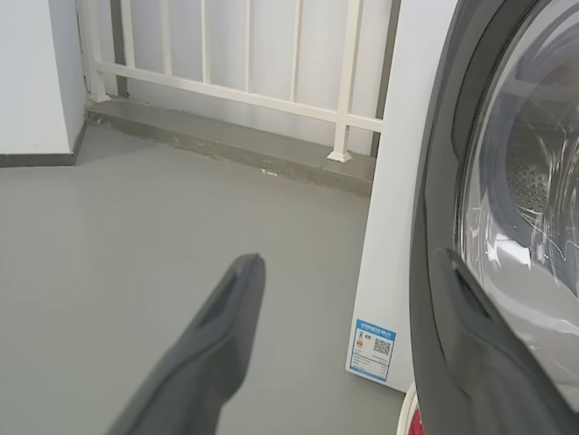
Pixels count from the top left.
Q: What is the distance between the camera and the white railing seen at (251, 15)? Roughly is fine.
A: About 128 centimeters
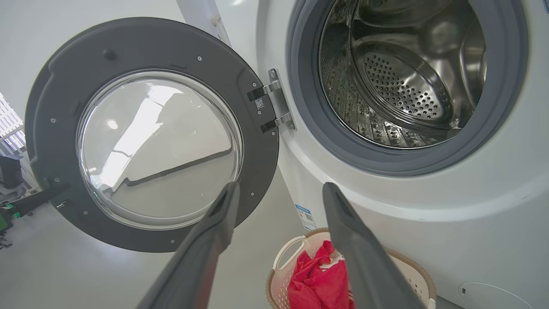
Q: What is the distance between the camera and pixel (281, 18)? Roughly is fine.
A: About 35 centimeters
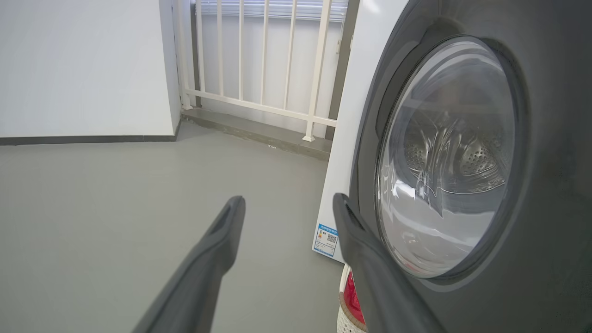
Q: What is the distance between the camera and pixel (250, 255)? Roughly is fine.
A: About 69 centimeters
